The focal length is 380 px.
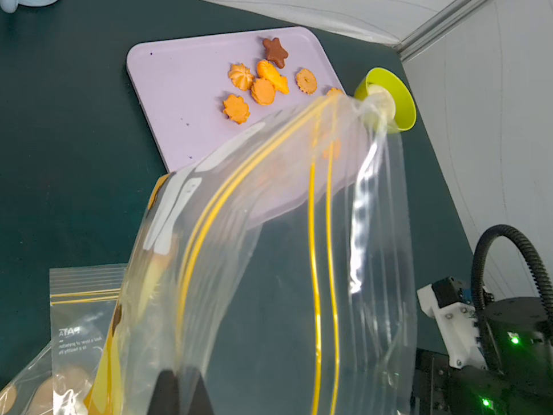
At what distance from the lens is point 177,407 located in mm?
80

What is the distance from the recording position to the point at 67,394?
31.4cm

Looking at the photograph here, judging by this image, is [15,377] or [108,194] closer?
[15,377]

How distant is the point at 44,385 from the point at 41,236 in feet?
0.425

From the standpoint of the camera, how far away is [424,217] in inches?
29.04

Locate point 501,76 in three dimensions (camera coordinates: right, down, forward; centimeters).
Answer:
(38.4, -22.5, 80.2)

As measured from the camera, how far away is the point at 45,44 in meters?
0.404

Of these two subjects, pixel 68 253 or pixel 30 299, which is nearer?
pixel 30 299

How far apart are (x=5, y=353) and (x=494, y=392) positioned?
0.419 metres

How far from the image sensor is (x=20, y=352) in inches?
12.32

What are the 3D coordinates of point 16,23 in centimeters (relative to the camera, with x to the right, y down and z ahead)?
(-30.9, -20.8, 38.8)

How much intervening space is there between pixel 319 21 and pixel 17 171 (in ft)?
1.983

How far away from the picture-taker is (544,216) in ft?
2.504

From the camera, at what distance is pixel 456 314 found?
419 millimetres

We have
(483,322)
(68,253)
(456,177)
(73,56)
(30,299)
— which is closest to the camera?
(30,299)

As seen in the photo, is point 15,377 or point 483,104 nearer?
point 15,377

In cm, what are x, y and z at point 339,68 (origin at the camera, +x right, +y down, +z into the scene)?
(10.6, -24.1, 74.7)

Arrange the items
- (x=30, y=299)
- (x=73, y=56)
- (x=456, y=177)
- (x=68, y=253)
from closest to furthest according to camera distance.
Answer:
(x=30, y=299), (x=68, y=253), (x=73, y=56), (x=456, y=177)

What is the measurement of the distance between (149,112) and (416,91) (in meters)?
0.648

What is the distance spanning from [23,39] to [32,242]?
23.4 centimetres

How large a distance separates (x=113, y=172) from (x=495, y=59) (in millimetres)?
726

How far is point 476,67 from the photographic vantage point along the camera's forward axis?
83.3 centimetres

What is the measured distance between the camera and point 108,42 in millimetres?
459
